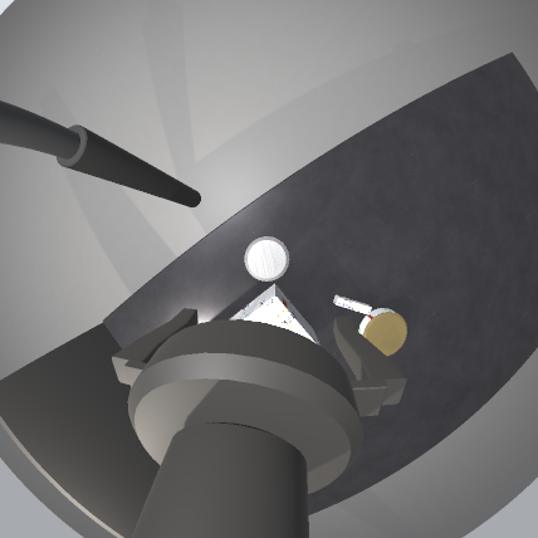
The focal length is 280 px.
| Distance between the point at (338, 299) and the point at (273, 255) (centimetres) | 17 |
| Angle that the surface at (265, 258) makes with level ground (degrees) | 0 |
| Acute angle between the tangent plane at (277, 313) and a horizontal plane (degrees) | 0 |
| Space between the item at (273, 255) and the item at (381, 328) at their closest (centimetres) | 18 |
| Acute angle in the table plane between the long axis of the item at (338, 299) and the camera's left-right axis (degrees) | 18 |
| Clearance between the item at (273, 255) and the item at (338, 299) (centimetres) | 11 |
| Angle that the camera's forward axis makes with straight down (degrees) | 7 |
